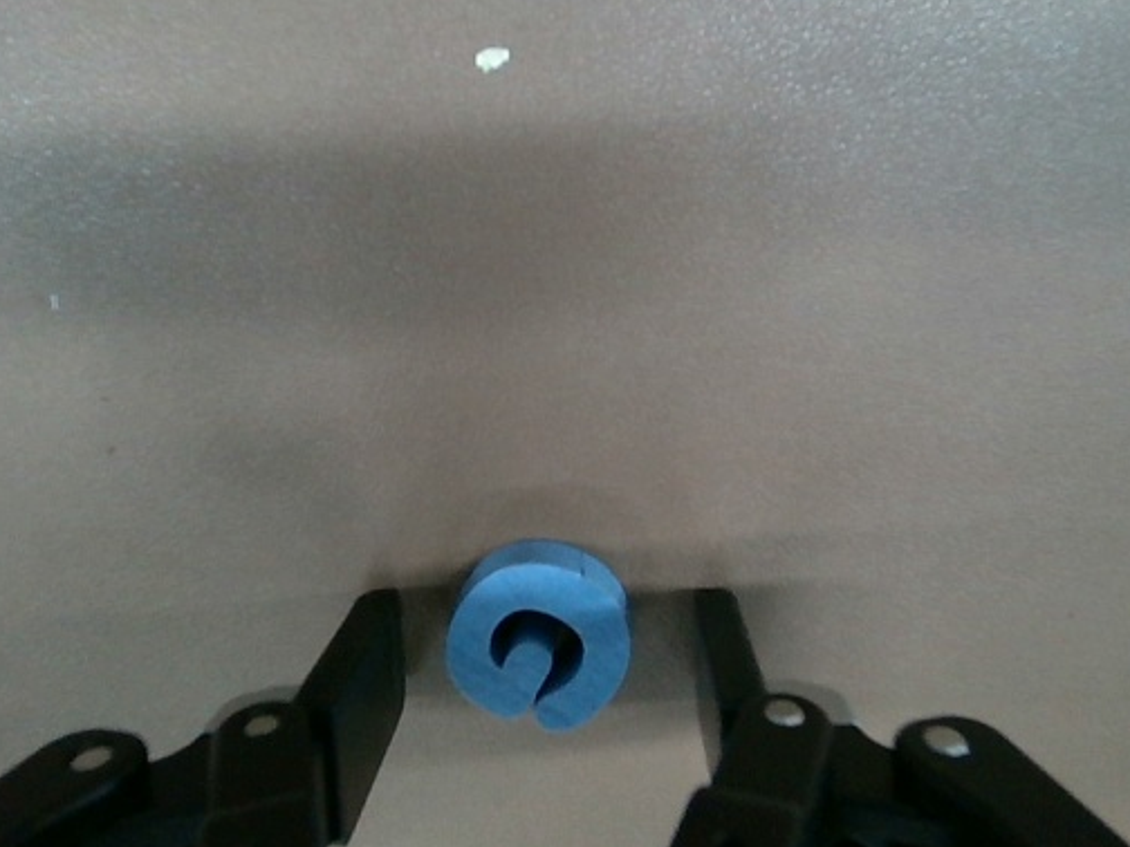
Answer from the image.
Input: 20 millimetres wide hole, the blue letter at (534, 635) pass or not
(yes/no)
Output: no
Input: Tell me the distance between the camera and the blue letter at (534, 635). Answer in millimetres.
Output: 147
